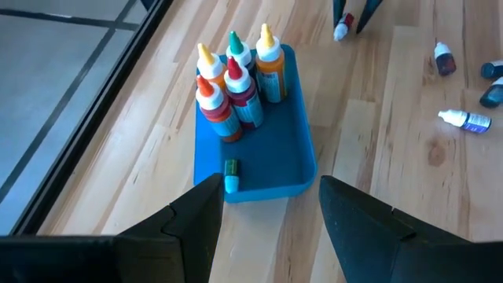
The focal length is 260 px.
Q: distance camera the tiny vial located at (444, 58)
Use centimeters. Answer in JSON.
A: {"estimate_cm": 32.7}
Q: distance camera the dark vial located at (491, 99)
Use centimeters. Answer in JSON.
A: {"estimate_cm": 29.6}
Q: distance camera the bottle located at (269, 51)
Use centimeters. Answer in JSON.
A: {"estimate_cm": 28.1}
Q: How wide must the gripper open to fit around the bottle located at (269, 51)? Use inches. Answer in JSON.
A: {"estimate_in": 1.2}
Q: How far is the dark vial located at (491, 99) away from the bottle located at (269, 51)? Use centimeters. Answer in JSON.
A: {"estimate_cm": 26.7}
